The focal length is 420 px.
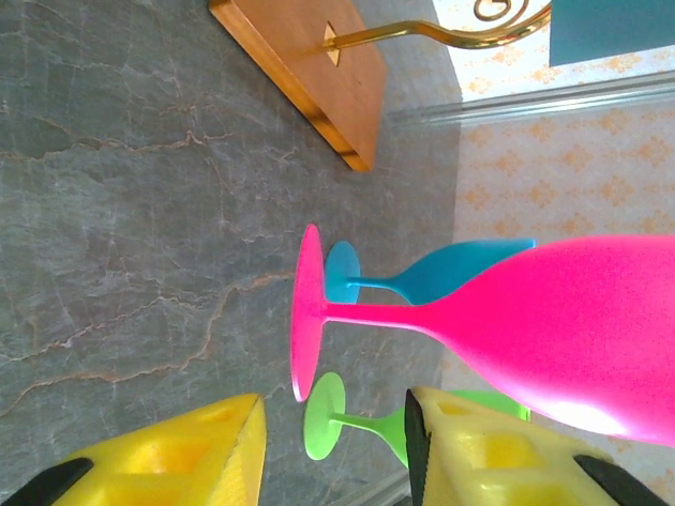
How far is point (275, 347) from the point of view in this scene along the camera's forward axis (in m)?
0.31

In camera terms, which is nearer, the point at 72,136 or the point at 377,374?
the point at 72,136

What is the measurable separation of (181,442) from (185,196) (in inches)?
7.16

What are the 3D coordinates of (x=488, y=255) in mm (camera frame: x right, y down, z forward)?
(113, 2, 316)

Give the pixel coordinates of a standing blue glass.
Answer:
(447, 270)

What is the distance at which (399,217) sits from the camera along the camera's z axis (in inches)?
21.49

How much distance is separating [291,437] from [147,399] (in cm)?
15.0

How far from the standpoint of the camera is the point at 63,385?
174 millimetres

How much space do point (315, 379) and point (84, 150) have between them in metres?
0.25

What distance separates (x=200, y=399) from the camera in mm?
244

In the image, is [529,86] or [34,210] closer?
[34,210]

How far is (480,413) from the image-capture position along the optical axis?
0.08 metres

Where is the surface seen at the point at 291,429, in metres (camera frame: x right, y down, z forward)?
(-0.036, 0.139, 0.330)

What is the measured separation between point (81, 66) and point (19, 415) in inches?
5.70

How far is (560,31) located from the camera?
0.529 feet

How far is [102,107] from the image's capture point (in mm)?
187

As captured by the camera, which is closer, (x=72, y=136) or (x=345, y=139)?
(x=72, y=136)

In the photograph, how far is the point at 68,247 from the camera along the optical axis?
175 mm
